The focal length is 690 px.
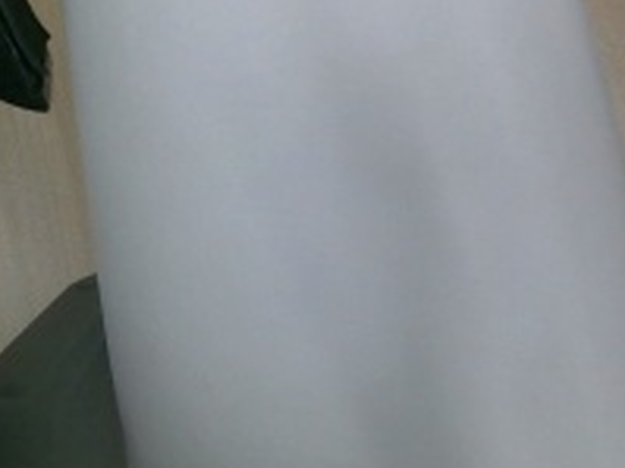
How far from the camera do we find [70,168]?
15.6 centimetres

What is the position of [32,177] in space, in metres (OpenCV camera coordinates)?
(-0.063, -0.013, 0.156)

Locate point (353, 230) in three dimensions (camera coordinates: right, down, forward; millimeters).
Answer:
(3, 0, 49)

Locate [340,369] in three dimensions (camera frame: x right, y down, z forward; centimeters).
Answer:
(0.2, 1.0, 4.9)

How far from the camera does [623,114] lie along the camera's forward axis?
0.152 meters

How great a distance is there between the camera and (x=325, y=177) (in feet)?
0.160

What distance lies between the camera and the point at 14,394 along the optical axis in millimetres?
62

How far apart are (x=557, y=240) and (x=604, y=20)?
128mm

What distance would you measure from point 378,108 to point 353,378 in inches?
0.77

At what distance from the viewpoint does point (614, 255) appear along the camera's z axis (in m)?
0.055

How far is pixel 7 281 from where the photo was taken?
5.88 inches

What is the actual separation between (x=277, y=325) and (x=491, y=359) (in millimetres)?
16

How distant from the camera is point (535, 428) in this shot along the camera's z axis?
5.1 centimetres

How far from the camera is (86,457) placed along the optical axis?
0.069 metres

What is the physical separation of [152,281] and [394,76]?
24 millimetres

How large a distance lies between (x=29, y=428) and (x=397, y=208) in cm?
3.9

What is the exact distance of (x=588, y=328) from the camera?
53 millimetres

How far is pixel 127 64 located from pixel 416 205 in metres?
0.025
